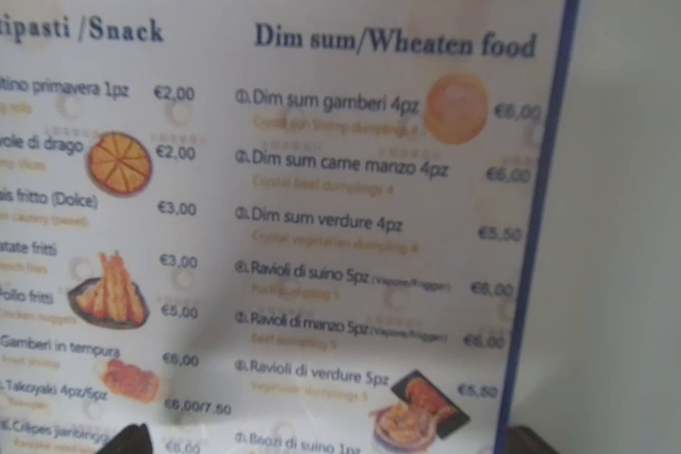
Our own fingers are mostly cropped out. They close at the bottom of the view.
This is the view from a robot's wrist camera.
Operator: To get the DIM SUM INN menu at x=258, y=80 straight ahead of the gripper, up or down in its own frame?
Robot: up
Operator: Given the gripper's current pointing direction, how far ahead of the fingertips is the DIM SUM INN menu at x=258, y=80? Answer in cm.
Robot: 2.2 cm
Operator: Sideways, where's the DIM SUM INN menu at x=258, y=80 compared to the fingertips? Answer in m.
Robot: 0.016 m to the left
